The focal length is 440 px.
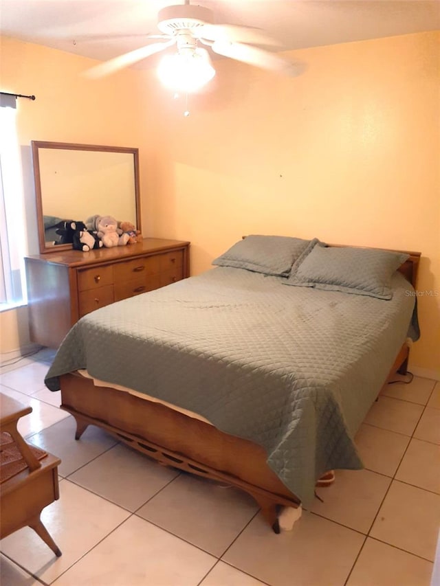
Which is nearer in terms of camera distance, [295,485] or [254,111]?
[295,485]

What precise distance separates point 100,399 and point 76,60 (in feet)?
8.75

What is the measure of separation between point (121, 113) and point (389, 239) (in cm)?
251

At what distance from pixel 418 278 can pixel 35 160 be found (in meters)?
2.81

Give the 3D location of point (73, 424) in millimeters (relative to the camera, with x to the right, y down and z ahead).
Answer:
(-833, 749, 2496)

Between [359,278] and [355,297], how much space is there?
158 mm

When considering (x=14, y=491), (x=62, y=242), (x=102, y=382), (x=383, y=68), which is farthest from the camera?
(x=62, y=242)

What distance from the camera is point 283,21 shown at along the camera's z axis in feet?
8.44

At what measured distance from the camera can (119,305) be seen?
7.89 feet

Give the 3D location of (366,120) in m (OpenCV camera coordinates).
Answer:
(1.01, -1.19, 3.03)

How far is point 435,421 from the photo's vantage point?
256 centimetres

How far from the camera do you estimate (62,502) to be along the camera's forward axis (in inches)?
75.9

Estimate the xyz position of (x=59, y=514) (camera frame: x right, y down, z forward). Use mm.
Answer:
(-678, 938, 1857)

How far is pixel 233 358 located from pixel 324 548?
2.64ft

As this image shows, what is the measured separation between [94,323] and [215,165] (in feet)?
6.73

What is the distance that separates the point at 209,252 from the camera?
12.9ft

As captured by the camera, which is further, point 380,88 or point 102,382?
point 380,88

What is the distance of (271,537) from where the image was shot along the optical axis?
175 cm

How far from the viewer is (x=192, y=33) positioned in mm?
2164

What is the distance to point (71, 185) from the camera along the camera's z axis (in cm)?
343

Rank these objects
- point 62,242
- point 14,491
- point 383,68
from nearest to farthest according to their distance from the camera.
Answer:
point 14,491
point 383,68
point 62,242

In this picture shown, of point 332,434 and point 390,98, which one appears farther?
point 390,98

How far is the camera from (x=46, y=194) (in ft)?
10.7
